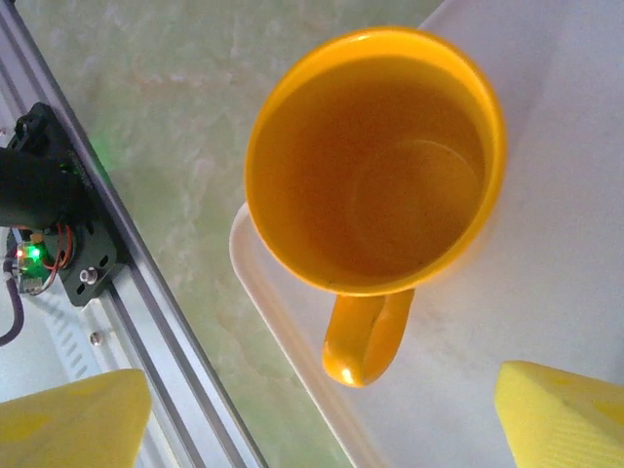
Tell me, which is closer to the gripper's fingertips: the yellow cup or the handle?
The handle.

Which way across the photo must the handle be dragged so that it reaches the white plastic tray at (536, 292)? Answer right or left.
Right.

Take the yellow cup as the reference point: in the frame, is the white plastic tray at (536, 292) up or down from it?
Down.

